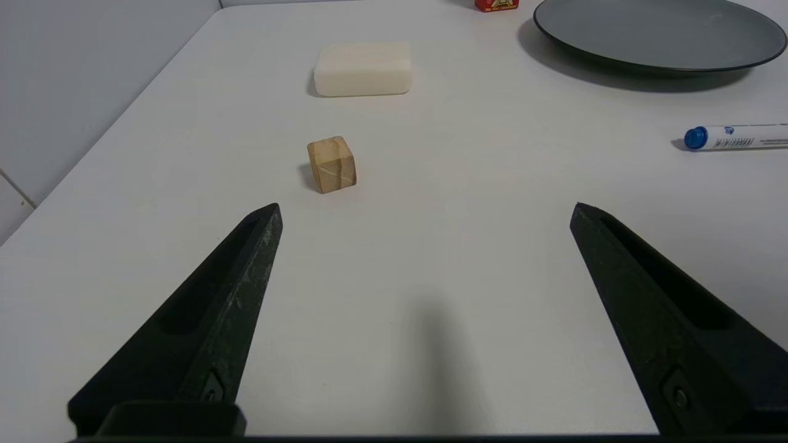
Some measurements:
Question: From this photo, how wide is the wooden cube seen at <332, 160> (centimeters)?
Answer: roughly 2.7 cm

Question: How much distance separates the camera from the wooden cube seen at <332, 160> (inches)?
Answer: roughly 9.9 in

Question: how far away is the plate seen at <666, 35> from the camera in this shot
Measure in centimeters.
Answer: roughly 40.2 cm

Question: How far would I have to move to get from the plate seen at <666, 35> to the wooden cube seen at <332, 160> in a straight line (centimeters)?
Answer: roughly 38.3 cm

